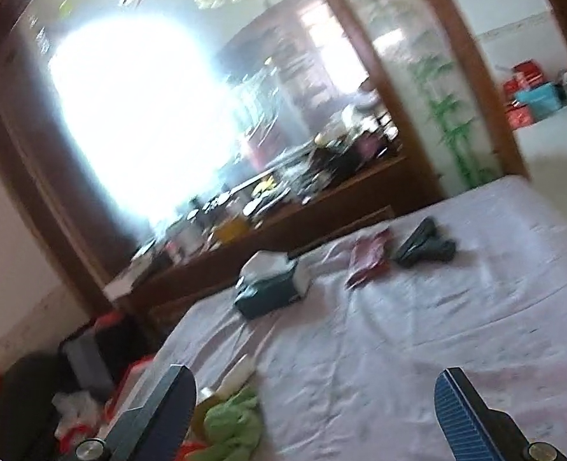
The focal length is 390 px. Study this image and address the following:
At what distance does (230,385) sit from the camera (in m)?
0.567

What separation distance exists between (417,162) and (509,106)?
3285 mm

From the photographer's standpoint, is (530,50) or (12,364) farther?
(530,50)

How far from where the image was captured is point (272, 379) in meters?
0.554

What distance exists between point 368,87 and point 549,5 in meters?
3.976

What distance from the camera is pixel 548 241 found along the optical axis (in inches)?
18.04

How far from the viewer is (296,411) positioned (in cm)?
45.7

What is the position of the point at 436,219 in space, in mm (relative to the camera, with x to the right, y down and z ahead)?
(296, -24, 721)

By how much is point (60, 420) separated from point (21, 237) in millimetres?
812

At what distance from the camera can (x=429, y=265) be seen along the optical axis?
1.952 ft

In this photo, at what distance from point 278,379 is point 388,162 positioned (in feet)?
2.166

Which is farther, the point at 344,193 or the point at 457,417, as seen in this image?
the point at 344,193

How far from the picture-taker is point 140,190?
1.663m

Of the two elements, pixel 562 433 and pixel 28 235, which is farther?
pixel 28 235

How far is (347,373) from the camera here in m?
0.472

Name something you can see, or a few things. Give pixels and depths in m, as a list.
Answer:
- green wrapper (231,429): 0.417 m
- cluttered wooden sideboard (271,208): 1.148 m

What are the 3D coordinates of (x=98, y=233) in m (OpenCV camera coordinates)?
(-0.777, -0.001, 1.512)

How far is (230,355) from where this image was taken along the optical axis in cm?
68.5
